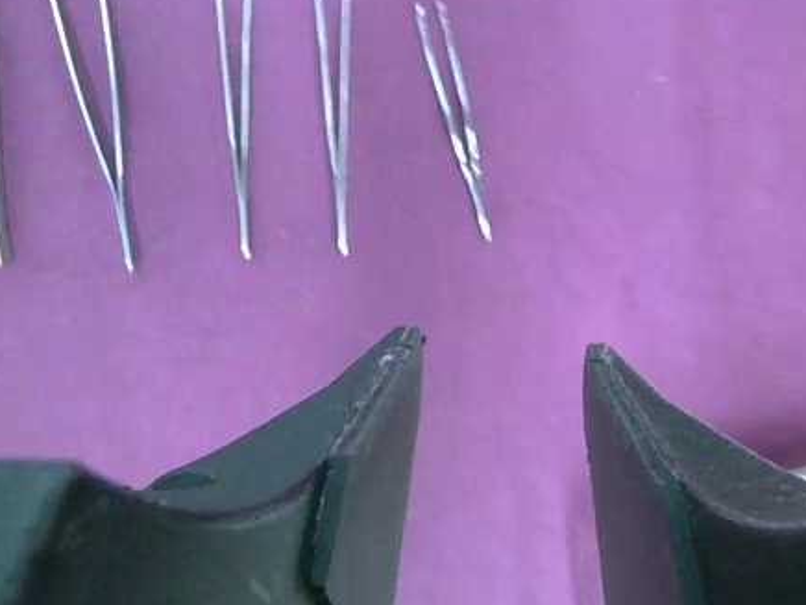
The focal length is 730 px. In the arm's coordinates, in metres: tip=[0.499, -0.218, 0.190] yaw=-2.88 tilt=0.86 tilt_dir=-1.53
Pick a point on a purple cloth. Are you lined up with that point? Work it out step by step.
Purple cloth: pixel (740, 23)
Where the gripper would land if lowered vertically: (406, 285)
Offset right in the image: about 0.155 m
Offset up in the image: about 0.125 m
Image right, in the arm's axes = (cos(yaw), sin(yaw)) = (cos(-2.88), sin(-2.88)) = (-0.966, -0.259)
Image up, in the arm's axes = (-sin(yaw), cos(yaw)) = (0.259, -0.966)
Move = offset right * image right + offset up * image up = 0.155 * (-0.966, -0.259) + 0.125 * (0.259, -0.966) = (-0.117, -0.161) m
Goal = tip + move = (0.499, -0.218) + (-0.117, -0.161) = (0.382, -0.379) m
Length of the move = sqrt((-0.117)^2 + (-0.161)^2) = 0.199 m
Lined up (within 0.02 m)? 0.199 >= 0.02, so no
